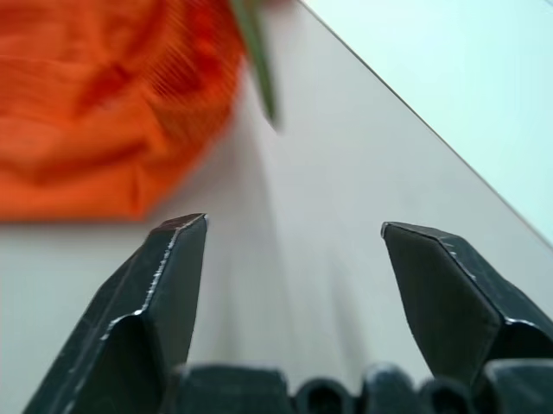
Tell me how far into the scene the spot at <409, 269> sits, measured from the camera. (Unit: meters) 0.087 meters
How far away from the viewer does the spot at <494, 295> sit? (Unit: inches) 2.4 inches
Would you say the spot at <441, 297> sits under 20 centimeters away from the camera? Yes
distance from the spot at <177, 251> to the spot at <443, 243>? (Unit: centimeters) 5.6 centimeters
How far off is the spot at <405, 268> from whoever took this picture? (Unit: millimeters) 90 millimeters
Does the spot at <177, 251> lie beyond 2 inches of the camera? Yes
